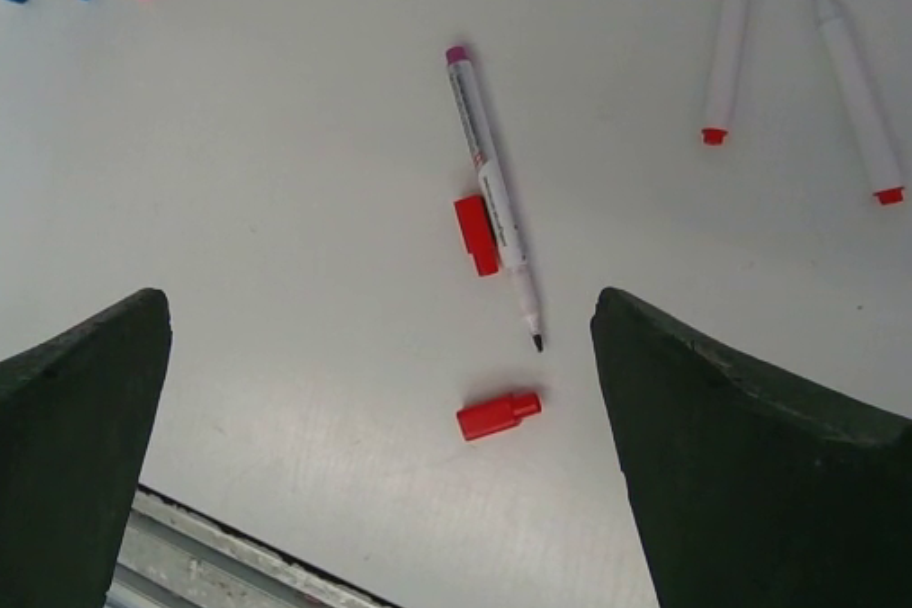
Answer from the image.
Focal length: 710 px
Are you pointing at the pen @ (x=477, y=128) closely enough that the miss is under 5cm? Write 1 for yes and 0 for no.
0
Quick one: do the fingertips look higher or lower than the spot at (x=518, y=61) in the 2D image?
Lower.
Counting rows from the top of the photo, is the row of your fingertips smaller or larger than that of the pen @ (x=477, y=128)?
Larger.
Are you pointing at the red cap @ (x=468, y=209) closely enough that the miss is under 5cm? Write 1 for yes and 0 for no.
0
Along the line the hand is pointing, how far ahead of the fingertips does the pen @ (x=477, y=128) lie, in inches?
About 5.5in.
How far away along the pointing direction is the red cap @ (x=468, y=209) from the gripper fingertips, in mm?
About 110mm.
